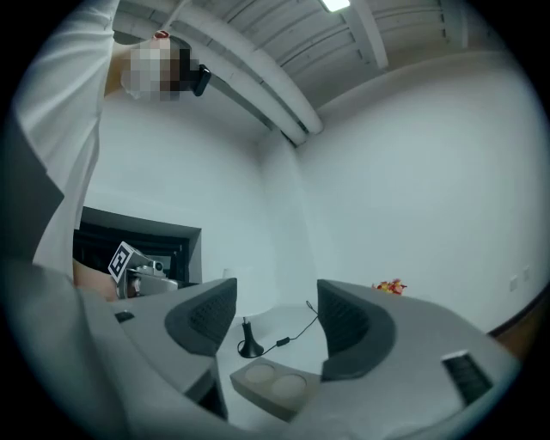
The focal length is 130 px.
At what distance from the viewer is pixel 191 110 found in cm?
92.3

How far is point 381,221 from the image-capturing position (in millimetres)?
752

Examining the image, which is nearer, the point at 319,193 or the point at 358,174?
the point at 358,174

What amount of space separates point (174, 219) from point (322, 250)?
3.333 ft

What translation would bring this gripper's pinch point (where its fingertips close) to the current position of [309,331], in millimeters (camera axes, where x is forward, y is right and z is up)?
(380, 164, -478)

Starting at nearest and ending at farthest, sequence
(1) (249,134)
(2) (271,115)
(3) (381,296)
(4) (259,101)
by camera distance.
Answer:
(3) (381,296), (4) (259,101), (2) (271,115), (1) (249,134)

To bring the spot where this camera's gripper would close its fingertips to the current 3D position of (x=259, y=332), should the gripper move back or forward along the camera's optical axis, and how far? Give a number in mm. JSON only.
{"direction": "forward", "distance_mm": 437}

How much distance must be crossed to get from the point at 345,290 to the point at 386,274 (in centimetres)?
97.2

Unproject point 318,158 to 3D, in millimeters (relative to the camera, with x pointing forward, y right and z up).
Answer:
(1183, 415, 594)

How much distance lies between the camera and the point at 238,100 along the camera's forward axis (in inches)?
43.09

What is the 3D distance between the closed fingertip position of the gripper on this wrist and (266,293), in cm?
94.1

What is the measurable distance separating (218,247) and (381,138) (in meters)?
1.481

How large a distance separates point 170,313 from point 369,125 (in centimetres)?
148.8

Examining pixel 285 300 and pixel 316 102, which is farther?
pixel 316 102

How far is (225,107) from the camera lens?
42.27 inches

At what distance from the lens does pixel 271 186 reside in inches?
49.35

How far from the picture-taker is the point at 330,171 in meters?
1.081

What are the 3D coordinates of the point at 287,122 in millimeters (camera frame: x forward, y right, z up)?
(1124, 111, 964)

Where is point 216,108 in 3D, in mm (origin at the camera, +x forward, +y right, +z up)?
(1056, -627, 1162)

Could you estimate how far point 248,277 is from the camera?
44.0 centimetres

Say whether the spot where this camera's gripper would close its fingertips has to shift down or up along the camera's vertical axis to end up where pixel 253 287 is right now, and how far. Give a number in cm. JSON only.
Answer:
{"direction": "down", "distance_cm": 19.1}

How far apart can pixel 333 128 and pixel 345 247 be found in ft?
3.836

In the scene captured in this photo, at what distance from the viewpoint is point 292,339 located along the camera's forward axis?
17.50 inches

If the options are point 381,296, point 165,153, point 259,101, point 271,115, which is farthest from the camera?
point 271,115

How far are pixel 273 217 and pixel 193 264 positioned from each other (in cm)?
72.6

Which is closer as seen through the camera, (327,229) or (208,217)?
(208,217)

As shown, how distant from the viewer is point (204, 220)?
74.4cm
